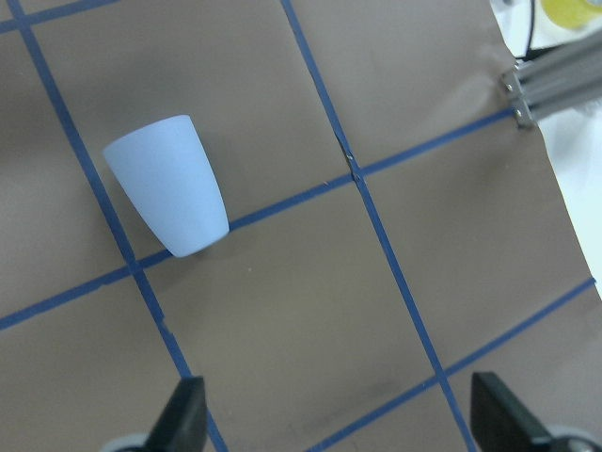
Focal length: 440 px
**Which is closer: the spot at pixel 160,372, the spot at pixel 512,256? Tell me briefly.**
The spot at pixel 160,372 sits closer.

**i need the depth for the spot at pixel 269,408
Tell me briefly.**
Somewhere near 429 millimeters.

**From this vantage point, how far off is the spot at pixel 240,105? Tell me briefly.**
430 millimeters from the camera.

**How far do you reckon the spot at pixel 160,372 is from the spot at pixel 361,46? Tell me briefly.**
Around 385 millimeters.

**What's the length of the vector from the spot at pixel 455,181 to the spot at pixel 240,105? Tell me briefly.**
Straight line: 250 millimeters.

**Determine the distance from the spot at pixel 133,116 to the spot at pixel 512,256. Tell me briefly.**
Around 436 millimeters.

